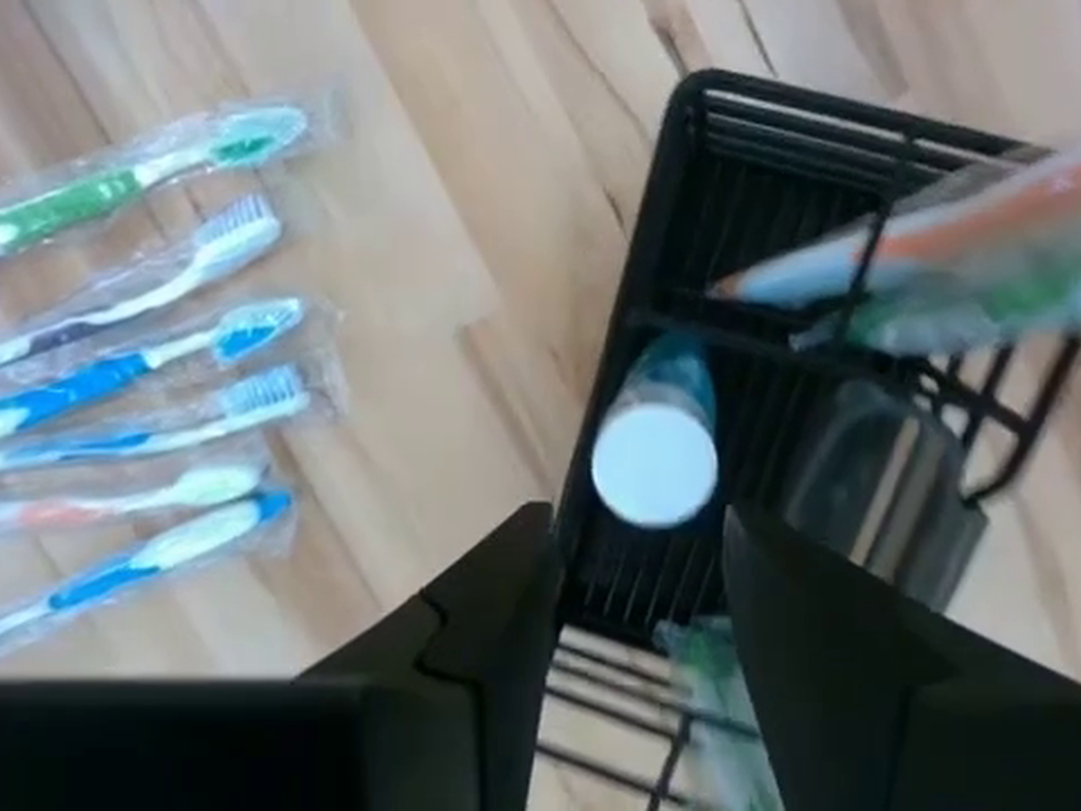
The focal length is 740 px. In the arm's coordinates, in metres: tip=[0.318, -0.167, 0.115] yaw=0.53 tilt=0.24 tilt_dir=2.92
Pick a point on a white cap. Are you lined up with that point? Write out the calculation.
White cap: pixel (654, 460)
Where the gripper would land: (652, 486)
Offset right in the picture ≈ 0.000 m
Offset up in the picture ≈ 0.004 m
Picture right, in the arm's axes = (cos(yaw), sin(yaw)) = (cos(0.53), sin(0.53)) = (0.863, 0.506)
Picture up, in the arm's axes = (-sin(yaw), cos(yaw)) = (-0.506, 0.863)
Move = offset right × picture right + offset up × picture up = 0.000 × (0.863, 0.506) + 0.004 × (-0.506, 0.863) = (-0.002, 0.003) m
Target = tip + move = (0.318, -0.167) + (-0.002, 0.003) = (0.316, -0.164) m
Length of the move = √((-0.002)² + 0.003²) = 0.004 m
Lined up (within 0.02 m)? 0.004 < 0.02, so yes
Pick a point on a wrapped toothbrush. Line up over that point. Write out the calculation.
Wrapped toothbrush: pixel (987, 253)
Where the gripper would land: (652, 486)
Offset right in the picture ≈ 0.049 m
Offset up in the picture ≈ 0.041 m
Picture right, in the arm's axes = (cos(yaw), sin(yaw)) = (cos(0.53), sin(0.53)) = (0.863, 0.506)
Picture up, in the arm's axes = (-sin(yaw), cos(yaw)) = (-0.506, 0.863)
Move = offset right × picture right + offset up × picture up = 0.049 × (0.863, 0.506) + 0.041 × (-0.506, 0.863) = (0.022, 0.060) m
Target = tip + move = (0.318, -0.167) + (0.022, 0.060) = (0.340, -0.107) m
Length of the move = √(0.022² + 0.060²) = 0.064 m
Lined up to begin with (within 0.02 m)? 0.064 ≥ 0.02, so no
